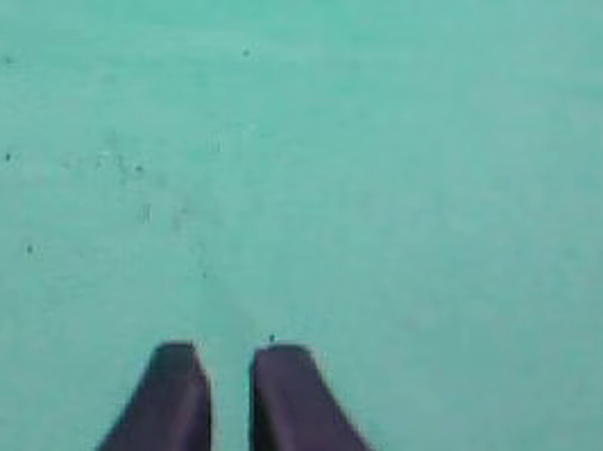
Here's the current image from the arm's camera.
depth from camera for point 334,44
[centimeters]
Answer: 39.5 centimeters
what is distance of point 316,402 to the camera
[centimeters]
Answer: 10.3 centimeters
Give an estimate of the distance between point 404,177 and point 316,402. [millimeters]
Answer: 246 millimeters
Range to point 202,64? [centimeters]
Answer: 38.7 centimeters
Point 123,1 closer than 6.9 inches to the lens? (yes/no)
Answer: no
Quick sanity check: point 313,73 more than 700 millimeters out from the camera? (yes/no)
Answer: no
